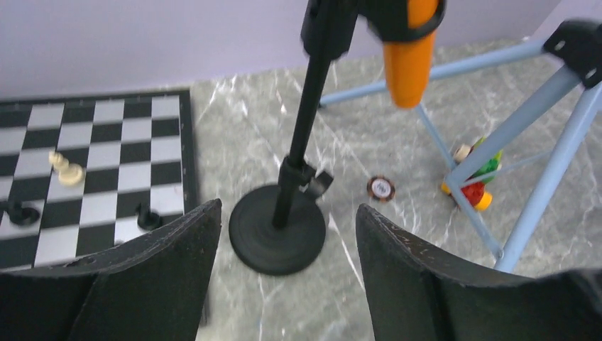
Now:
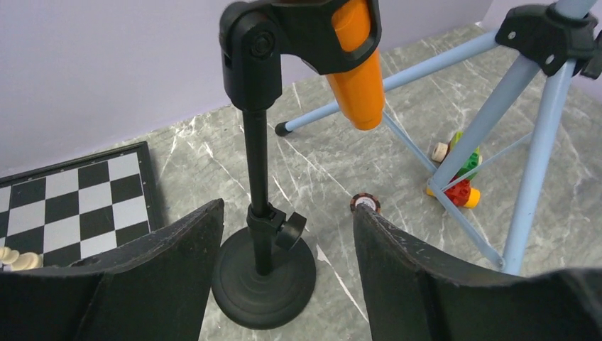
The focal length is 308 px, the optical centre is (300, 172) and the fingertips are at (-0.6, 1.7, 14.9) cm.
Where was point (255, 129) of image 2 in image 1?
[315, 79]
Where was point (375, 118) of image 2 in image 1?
[416, 97]
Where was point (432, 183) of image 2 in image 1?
[449, 179]
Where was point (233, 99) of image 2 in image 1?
[307, 44]
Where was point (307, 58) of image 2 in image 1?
[376, 22]
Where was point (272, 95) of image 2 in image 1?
[340, 49]
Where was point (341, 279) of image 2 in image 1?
[346, 248]
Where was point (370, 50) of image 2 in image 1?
[430, 30]
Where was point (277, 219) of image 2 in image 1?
[307, 174]
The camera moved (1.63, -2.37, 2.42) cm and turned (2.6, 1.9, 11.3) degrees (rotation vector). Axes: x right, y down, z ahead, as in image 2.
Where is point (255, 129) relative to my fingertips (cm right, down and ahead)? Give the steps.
Same point in image 1: (315, 79)
Lens distortion: small
Corrected for the turn = (315, 79) rotated by (-2.6, -1.9, -11.3) degrees = (288, 94)
Shift in y = 94 - 129 = -35 px
Pixels from centre = 94 - 172 = -78 px
Depth = (focal length × move down - pixels from centre × move ahead) / shift = (308 × (-2.37) - (-78) × 2.42) / (-35) = (-729.96 - (-188.76)) / (-35) = -541.2 / (-35) = 15.5 cm
Right of the camera = (x - centre x) × depth / focal length = (255 - 300) × 15.5 / 308 = -2.3 cm
Down from the camera = (y - centre y) × depth / focal length = (129 - 172) × 15.5 / 308 = -2.2 cm
Offset = (right, down, depth) - fingertips = (-2.3, -2.2, 15.5) - (-0.6, 1.7, 14.9) = (-1.7, -3.9, 0.6) cm
Between the fingers? no
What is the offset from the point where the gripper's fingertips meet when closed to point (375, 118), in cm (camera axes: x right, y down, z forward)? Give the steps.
Same point in image 1: (416, 97)
Lens distortion: small
Corrected for the turn = (416, 97) rotated by (-2.6, -1.9, -11.3) degrees = (388, 93)
Shift in y = 93 - 118 = -25 px
Pixels from centre = 93 - 172 = -79 px
Depth = (focal length × move down - pixels from centre × move ahead) / shift = (308 × (-2.37) - (-79) × 2.42) / (-25) = (-729.96 - (-191.18)) / (-25) = -538.78 / (-25) = 21.6 cm
Right of the camera = (x - centre x) × depth / focal length = (375 - 300) × 21.6 / 308 = 5.3 cm
Down from the camera = (y - centre y) × depth / focal length = (118 - 172) × 21.6 / 308 = -3.8 cm
Offset = (right, down, depth) - fingertips = (5.3, -3.8, 21.6) - (-0.6, 1.7, 14.9) = (5.9, -5.5, 6.7) cm
Between the fingers? no
